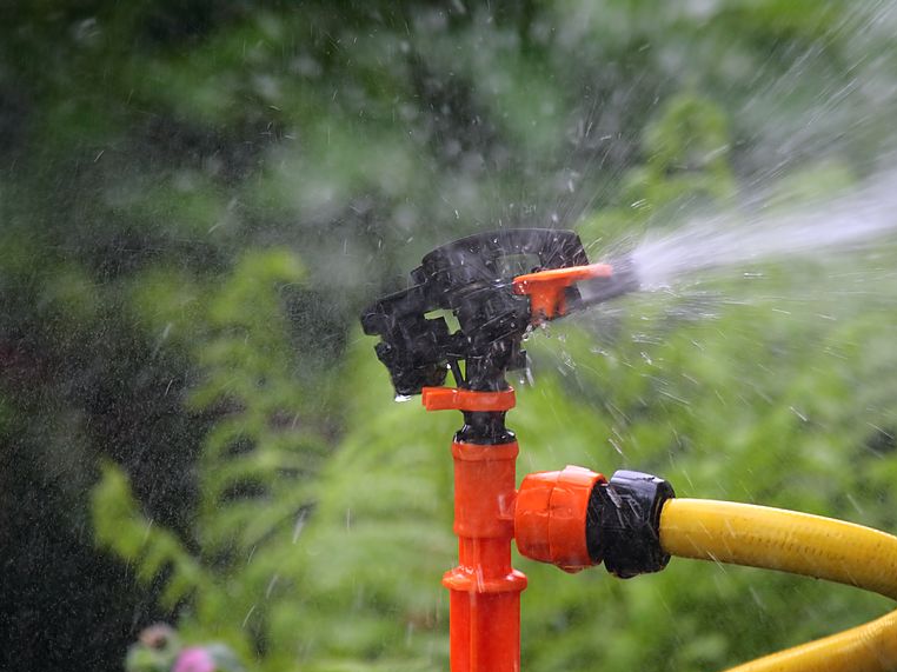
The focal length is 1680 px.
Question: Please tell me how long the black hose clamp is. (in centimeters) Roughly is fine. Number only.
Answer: 4

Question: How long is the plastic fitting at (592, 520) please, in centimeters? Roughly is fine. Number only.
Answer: 5

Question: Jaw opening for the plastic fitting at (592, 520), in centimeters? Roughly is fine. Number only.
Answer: 3

